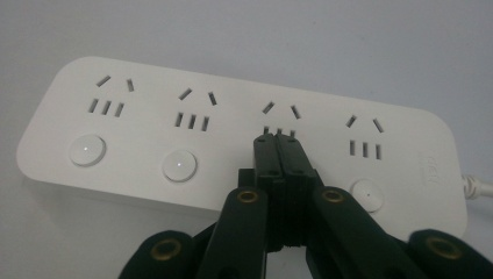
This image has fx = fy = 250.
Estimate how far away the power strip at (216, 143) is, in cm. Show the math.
Physical size ≈ 20.1 cm
Edges: (35, 114), (461, 183)
Size in the image = √((461 - 35)² + (183 - 114)²) = 432 px
Depth = focal length · physical size / size in the image = 250 · 20.1 / 432 = 11.6 cm
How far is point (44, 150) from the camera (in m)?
0.111
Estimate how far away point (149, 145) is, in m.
0.115
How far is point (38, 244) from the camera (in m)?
0.124
